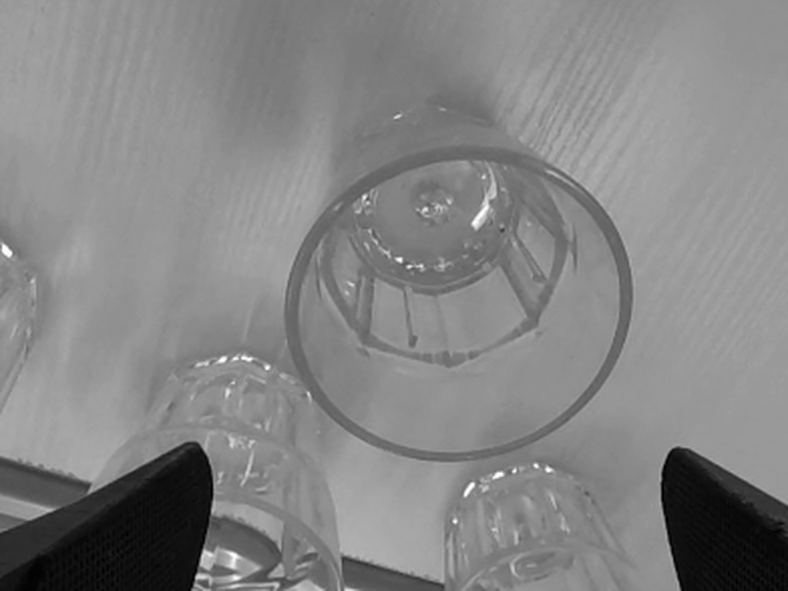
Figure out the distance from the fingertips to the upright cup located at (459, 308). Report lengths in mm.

141

